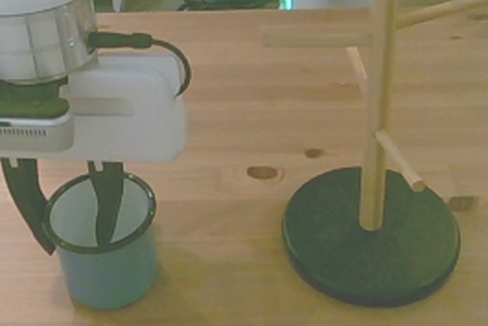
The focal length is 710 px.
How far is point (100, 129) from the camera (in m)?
0.509
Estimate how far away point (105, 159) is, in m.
0.529
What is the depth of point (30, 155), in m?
0.563
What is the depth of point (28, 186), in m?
0.561
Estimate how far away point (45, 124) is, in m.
0.516
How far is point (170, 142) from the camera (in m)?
0.503
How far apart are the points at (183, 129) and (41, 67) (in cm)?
11.5
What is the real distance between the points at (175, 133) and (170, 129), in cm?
0.8
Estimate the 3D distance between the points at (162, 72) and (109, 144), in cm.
6.9
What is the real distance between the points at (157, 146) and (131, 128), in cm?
2.3
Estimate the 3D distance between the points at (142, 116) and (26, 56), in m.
0.090
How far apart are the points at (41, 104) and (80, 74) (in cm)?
4.4
